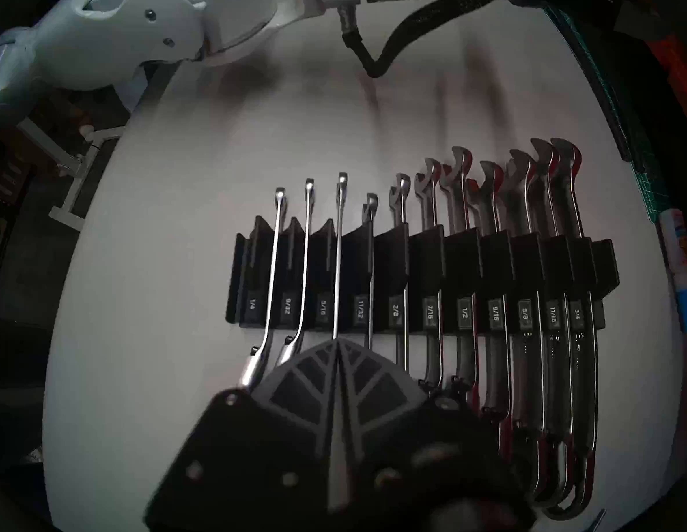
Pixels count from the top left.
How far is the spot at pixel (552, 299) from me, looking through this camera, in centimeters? I'd estimate 14.8cm.
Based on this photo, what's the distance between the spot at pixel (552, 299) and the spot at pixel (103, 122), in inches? My estimate is 74.0in.
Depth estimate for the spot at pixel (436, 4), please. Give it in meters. The camera is 0.102m from the spot at pixel (436, 4).
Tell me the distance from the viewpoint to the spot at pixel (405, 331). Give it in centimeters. About 14.6cm from the camera.
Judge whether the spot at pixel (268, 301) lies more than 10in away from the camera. no
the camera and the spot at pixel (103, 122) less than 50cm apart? no
